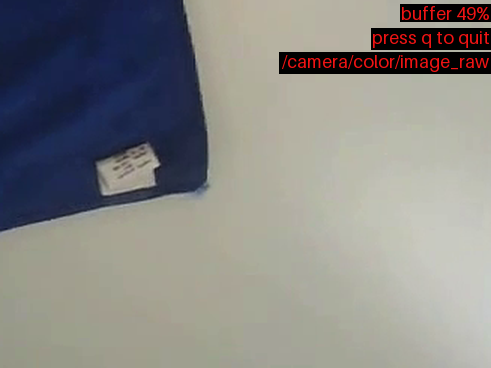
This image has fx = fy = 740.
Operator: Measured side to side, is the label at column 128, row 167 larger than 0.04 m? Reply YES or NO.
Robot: NO
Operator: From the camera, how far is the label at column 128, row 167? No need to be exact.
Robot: 0.33 m
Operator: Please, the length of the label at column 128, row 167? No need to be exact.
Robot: 0.03 m
